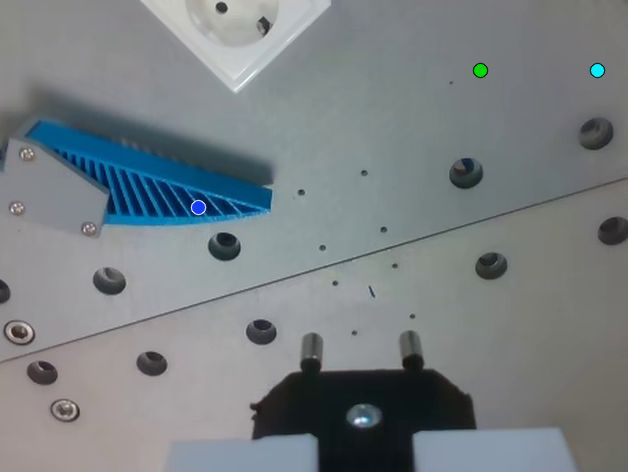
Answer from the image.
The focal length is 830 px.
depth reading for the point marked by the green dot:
0.422 m
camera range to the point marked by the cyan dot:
0.423 m
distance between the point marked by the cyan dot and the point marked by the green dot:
0.060 m
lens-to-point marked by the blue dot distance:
0.422 m
